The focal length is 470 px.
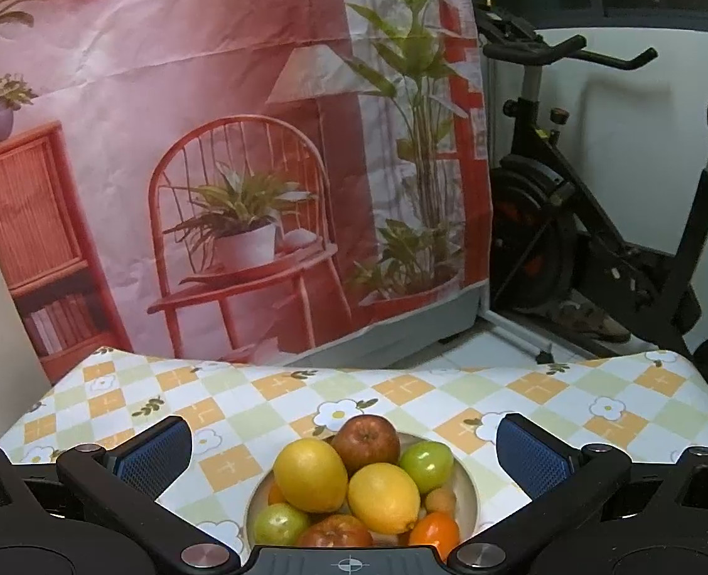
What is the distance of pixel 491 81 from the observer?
124.5 centimetres

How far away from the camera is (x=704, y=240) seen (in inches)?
32.80

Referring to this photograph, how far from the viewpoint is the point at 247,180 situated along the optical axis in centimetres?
95.4

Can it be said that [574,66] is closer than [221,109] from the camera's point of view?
No

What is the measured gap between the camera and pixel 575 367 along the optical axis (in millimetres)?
520

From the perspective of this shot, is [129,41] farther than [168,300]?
No

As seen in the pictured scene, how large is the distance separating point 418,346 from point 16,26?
1299 mm

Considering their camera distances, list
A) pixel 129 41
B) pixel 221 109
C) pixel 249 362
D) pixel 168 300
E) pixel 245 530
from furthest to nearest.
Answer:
1. pixel 249 362
2. pixel 168 300
3. pixel 221 109
4. pixel 129 41
5. pixel 245 530

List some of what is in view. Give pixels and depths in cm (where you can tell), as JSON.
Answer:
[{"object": "tablecloth", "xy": [304, 391], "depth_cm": 55.7}, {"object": "orange mandarin", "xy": [435, 535]}, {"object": "black exercise bike", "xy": [617, 247], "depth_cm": 95.6}, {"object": "cream bowl", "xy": [468, 488], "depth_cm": 35.6}, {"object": "pink-red backdrop", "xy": [191, 90], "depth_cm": 83.3}]

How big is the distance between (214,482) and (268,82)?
2.591 ft

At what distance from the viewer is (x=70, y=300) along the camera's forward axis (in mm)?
825

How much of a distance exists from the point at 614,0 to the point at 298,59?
1073mm

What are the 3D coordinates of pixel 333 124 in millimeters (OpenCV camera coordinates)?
(-45, -368, 1012)

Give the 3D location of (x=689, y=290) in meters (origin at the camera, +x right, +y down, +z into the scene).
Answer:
(0.823, -0.004, 0.935)

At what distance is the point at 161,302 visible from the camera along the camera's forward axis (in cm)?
93.8

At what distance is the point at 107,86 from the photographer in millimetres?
744

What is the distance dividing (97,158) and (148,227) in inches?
6.98

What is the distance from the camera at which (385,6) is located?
972 millimetres
